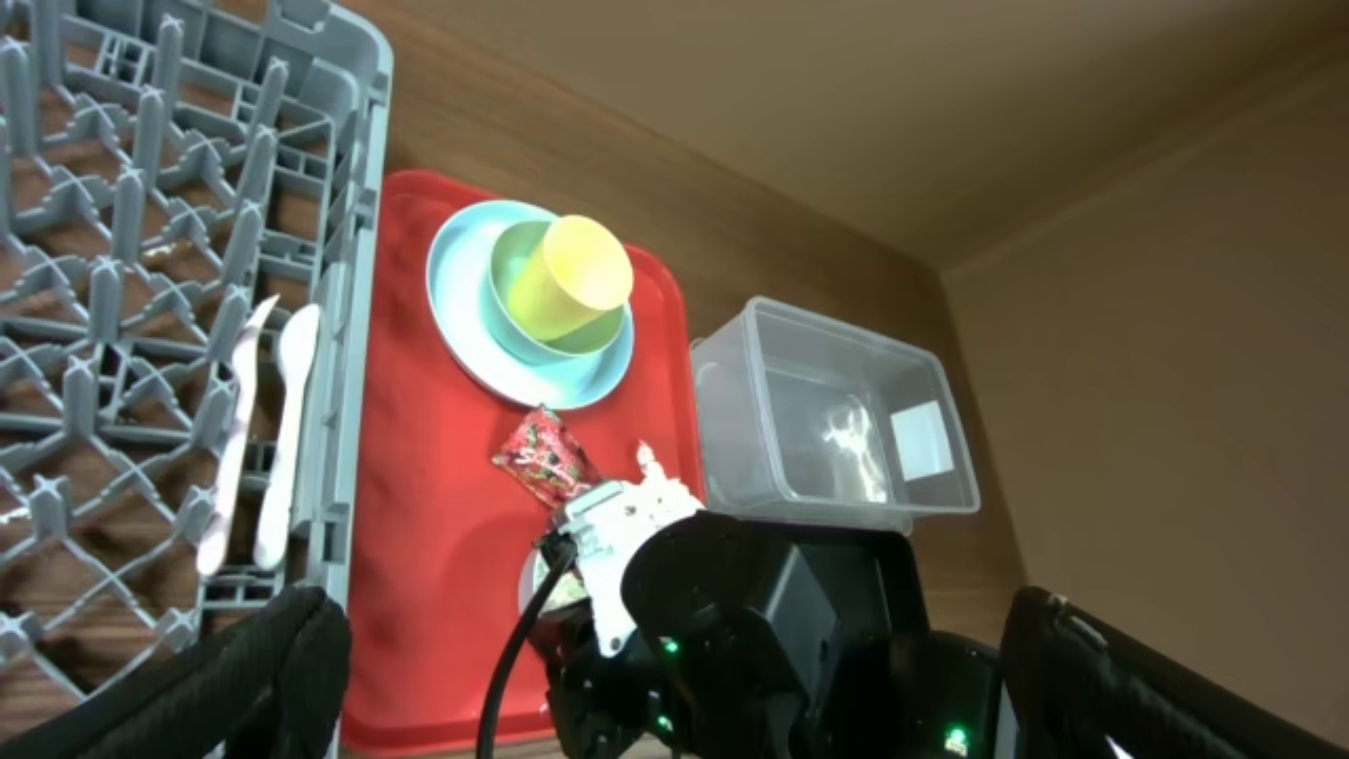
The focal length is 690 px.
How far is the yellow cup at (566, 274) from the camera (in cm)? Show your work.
Physical span ≈ 9.6 cm
Edge pixels: (506, 306), (620, 246)
Span in the image = √((620 − 506)² + (306 − 246)²) = 129 px
Distance = focal length × physical span ÷ span in the image = 690 × 9.6 ÷ 129 = 51.3 cm
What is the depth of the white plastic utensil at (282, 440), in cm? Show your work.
Physical span ≈ 15.0 cm
Edge pixels: (264, 568), (302, 307)
Span in the image = √((302 − 264)² + (568 − 307)²) = 264 px
Distance = focal length × physical span ÷ span in the image = 690 × 15.0 ÷ 264 = 39.2 cm
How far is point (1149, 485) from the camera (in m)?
0.824
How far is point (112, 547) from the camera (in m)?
0.340
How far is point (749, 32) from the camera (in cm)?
66.0
